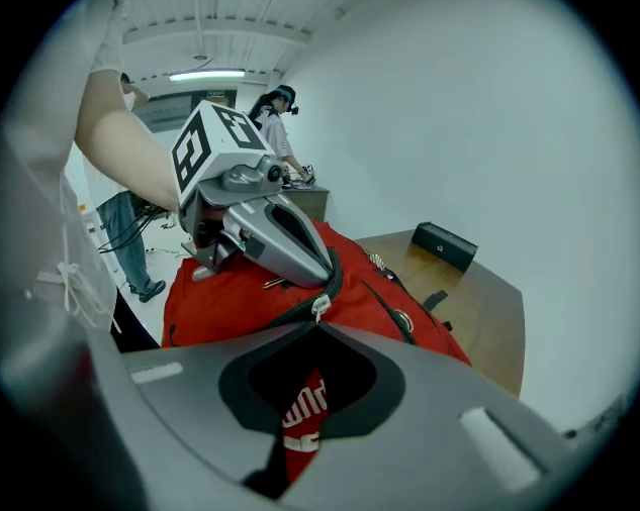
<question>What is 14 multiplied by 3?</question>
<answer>It's 42.</answer>
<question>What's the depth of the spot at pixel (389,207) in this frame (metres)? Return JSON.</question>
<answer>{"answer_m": 0.857}</answer>
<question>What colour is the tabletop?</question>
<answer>The tabletop is brown.</answer>
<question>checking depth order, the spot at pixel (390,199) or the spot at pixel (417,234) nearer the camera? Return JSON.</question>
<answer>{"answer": "spot at pixel (417,234)"}</answer>
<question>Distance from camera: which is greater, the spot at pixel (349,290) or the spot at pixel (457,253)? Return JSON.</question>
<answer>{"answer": "spot at pixel (457,253)"}</answer>
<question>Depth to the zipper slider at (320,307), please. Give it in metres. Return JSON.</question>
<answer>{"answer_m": 0.123}</answer>
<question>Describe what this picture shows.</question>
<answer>A fisheye view from a grey gripper shows a second gripper with a black-and-white marker cube over a red bag on a table, with a dark box nearby and other people in a white room behind.</answer>
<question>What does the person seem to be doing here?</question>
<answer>They seem to be handling a bag on a table using hand-held grippers.</answer>
